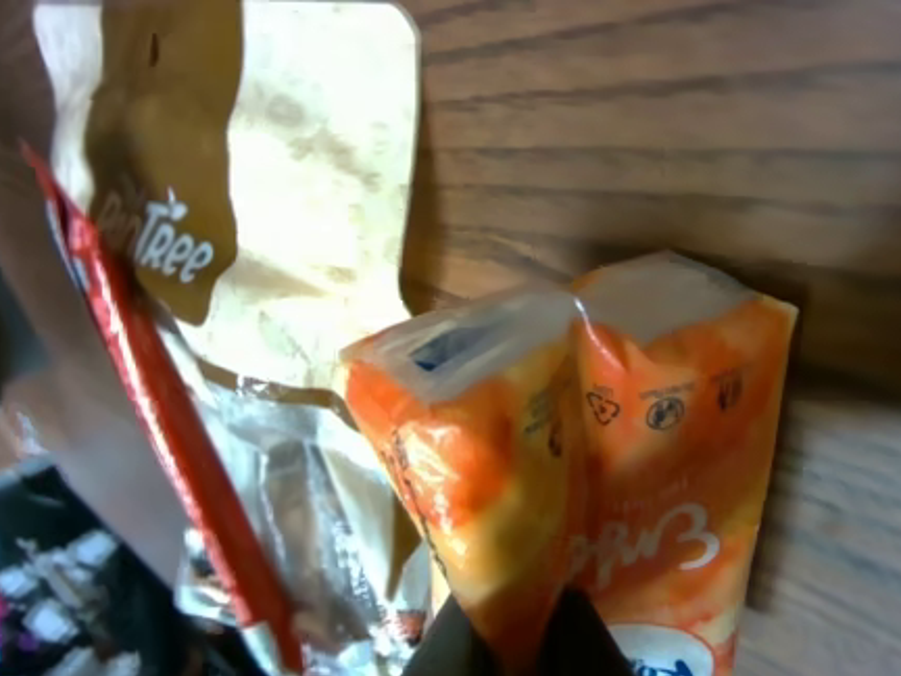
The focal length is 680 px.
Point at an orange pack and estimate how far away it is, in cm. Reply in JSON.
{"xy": [566, 409], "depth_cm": 7.8}
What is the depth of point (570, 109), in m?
0.094
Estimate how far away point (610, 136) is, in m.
0.092
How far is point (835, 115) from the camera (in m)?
0.072
